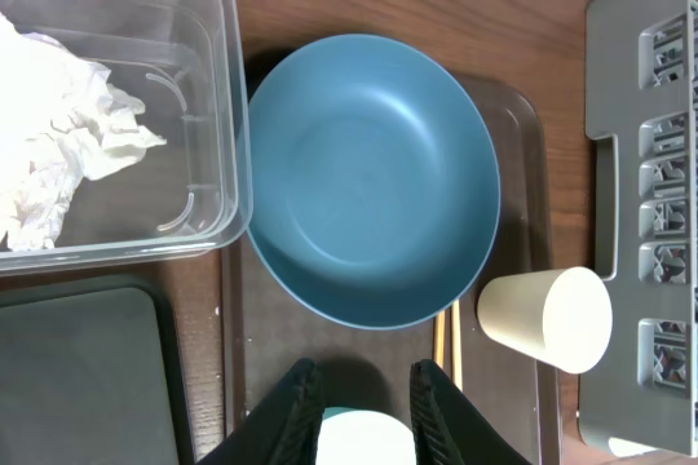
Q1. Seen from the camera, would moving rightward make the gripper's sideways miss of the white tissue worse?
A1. yes

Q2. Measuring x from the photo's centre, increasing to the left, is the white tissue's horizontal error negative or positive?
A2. positive

